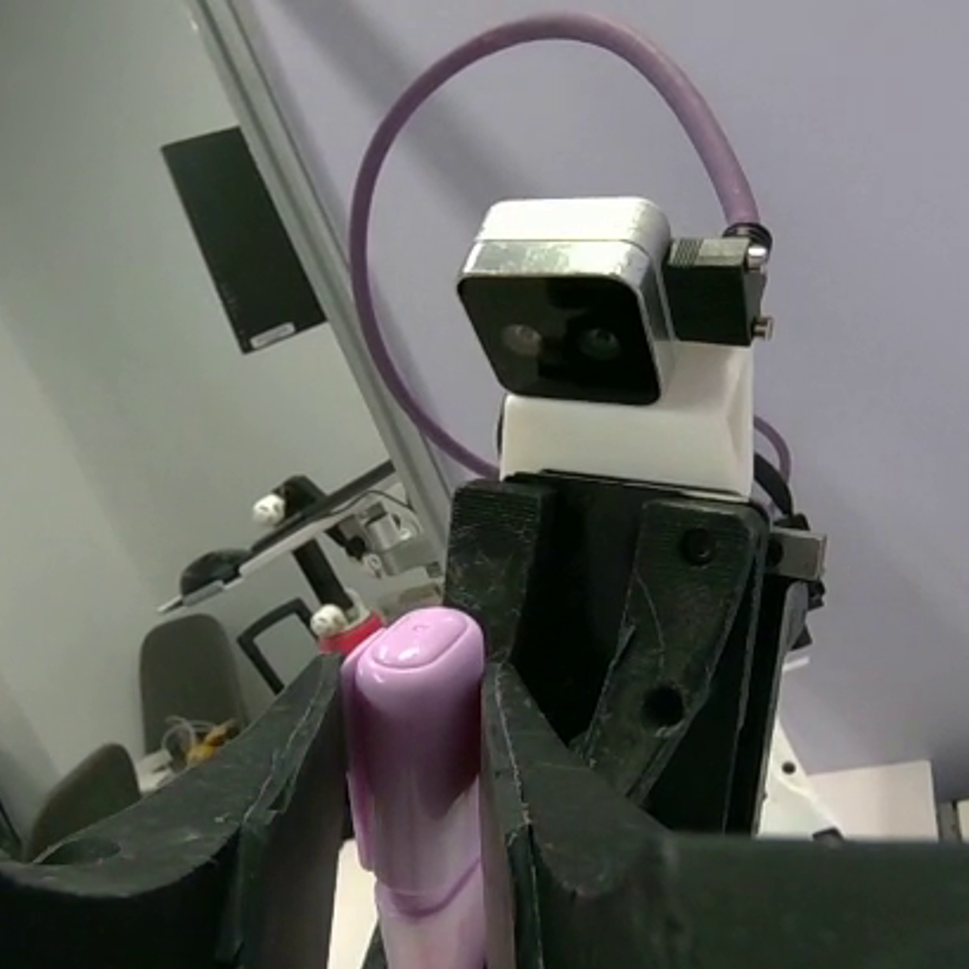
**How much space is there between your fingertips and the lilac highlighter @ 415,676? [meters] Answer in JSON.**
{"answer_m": 0.022}

